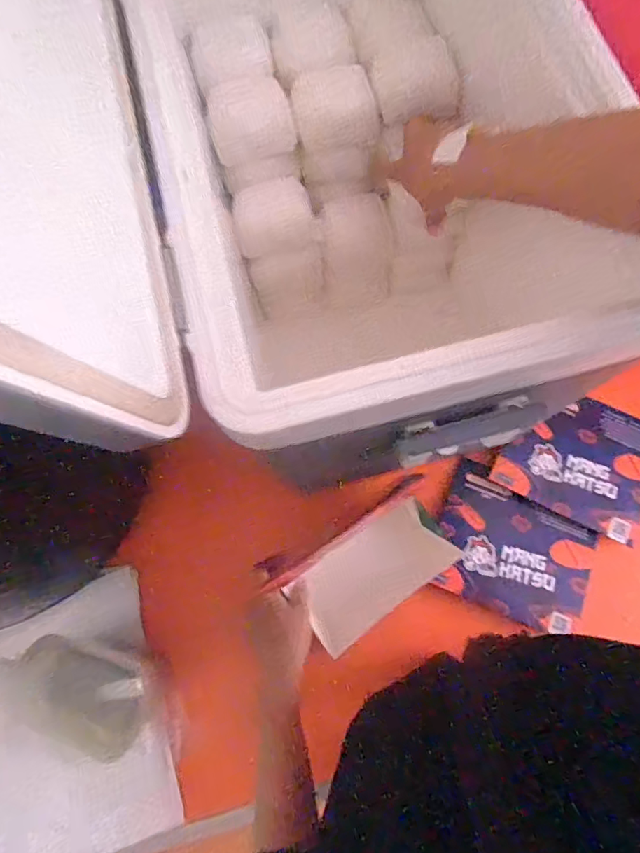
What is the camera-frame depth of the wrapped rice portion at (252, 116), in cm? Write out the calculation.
Edges: (208, 128), (291, 109)
True size parallel to the image plane ≈ 8.3 cm
Size in the image = sqrt((291 - 208)^2 + (128 - 109)^2) = 85 px
Focal length ≈ 490 px
Depth = focal length * true size / size in the image = 490 * 8.3 / 85 = 47.8 cm
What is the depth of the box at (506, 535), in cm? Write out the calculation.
Edges: (437, 515), (588, 582)
True size parallel to the image plane ≈ 19.1 cm
Size in the image = sqrt((588 - 437)^2 + (582 - 515)^2) = 165 px
Depth = focal length * true size / size in the image = 490 * 19.1 / 165 = 56.7 cm
